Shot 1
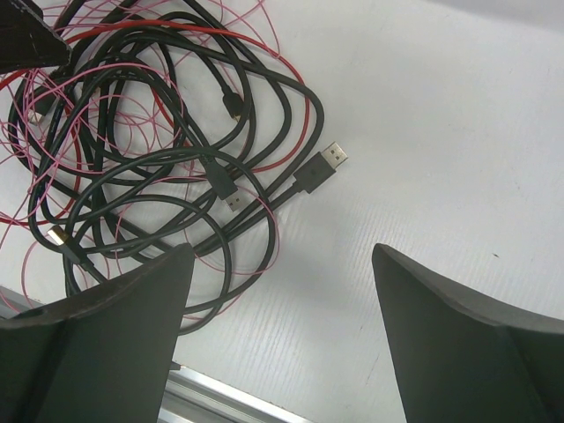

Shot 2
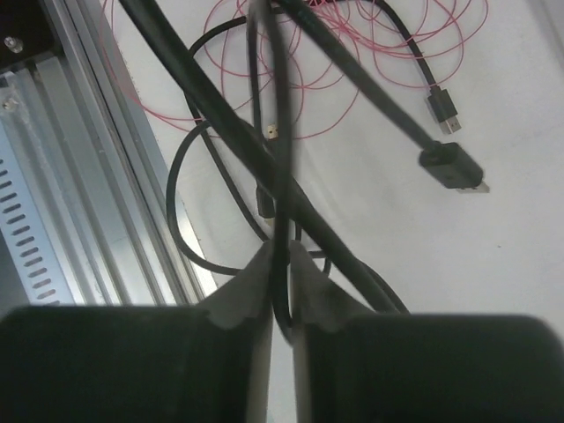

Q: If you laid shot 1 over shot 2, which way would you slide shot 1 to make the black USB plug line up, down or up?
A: up
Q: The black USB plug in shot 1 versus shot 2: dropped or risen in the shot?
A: dropped
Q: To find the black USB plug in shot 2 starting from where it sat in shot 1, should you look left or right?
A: right
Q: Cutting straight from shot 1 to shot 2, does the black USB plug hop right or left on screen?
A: right
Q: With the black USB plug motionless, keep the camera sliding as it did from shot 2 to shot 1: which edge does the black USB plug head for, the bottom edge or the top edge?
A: the bottom edge
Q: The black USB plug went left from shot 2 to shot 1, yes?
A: yes
